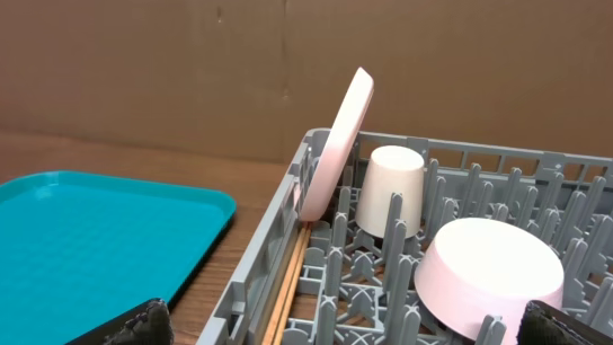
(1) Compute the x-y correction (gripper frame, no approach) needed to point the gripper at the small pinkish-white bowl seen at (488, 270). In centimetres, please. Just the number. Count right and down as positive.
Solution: 10.4, 9.5
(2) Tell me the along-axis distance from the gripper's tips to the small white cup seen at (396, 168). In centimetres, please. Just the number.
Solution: 27.2
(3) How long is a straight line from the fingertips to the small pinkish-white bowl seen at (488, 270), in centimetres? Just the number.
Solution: 20.2
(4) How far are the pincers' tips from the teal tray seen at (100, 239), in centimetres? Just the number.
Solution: 41.3
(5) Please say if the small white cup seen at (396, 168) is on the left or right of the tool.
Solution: right
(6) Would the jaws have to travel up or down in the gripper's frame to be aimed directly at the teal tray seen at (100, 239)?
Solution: down
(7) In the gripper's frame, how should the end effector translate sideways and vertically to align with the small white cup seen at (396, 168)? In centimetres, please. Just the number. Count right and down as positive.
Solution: 5.1, 6.7
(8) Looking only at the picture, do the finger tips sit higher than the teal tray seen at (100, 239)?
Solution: no
